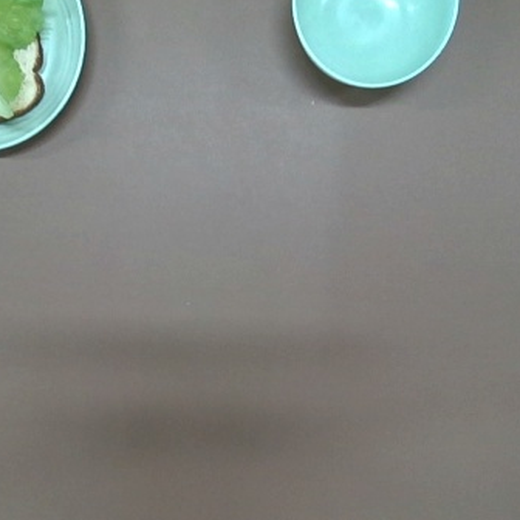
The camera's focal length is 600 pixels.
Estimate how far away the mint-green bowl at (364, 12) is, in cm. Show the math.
True size ≈ 13.5 cm
Endpoints: (293, 12), (457, 12)
Apparent size = 457 - 293 = 164 px
Depth = focal length × true size / apparent size = 600 × 13.5 / 164 = 49.4 cm
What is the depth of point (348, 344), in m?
0.579
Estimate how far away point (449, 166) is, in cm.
55.2
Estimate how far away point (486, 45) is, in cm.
53.5
